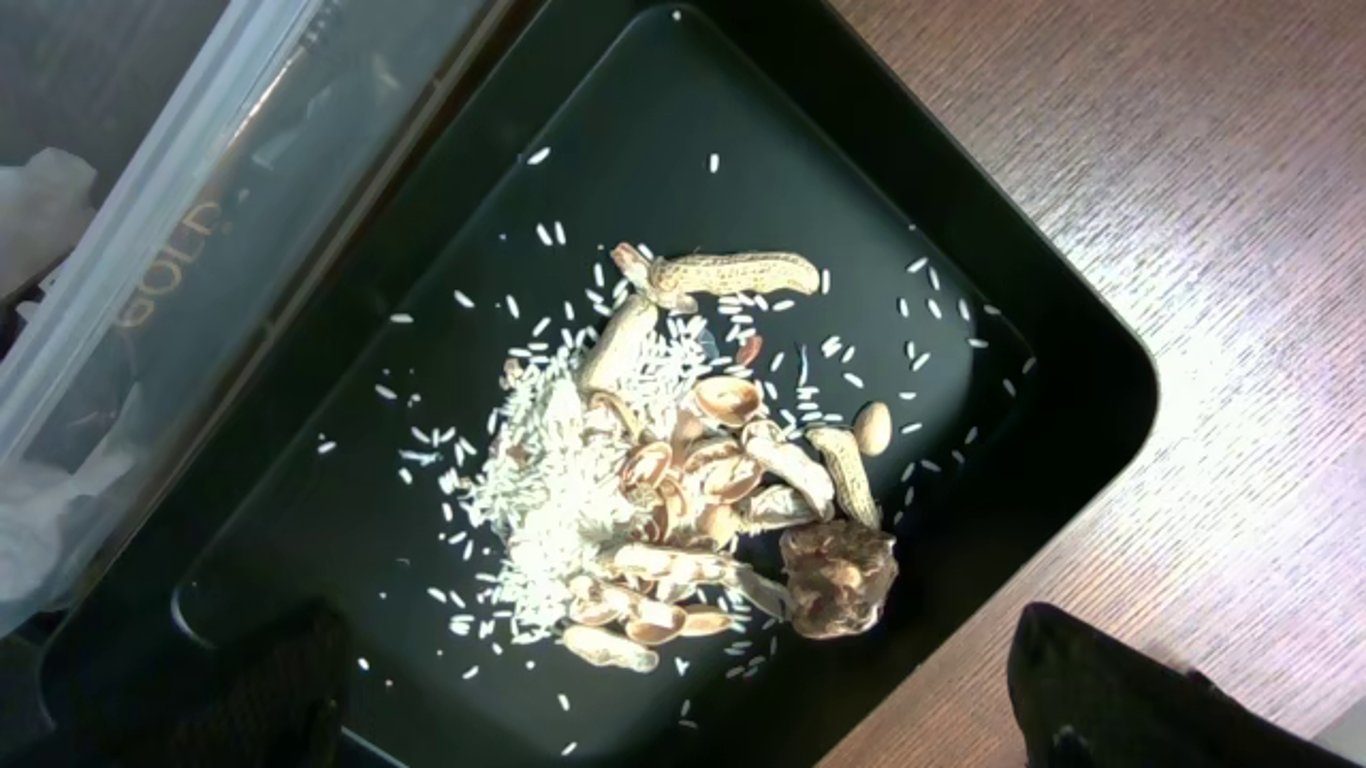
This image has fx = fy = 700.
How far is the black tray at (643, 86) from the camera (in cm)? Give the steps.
Physical size ≈ 19.5 cm
Edge pixels: (333, 276), (871, 706)
Size in the image = √((871 − 333)² + (706 − 276)²) = 689 px
Distance from the camera = focal length × physical size ÷ size in the image = 700 × 19.5 ÷ 689 = 19.8 cm
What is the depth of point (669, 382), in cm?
21.1
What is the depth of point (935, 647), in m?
0.197
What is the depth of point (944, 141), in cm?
16.8
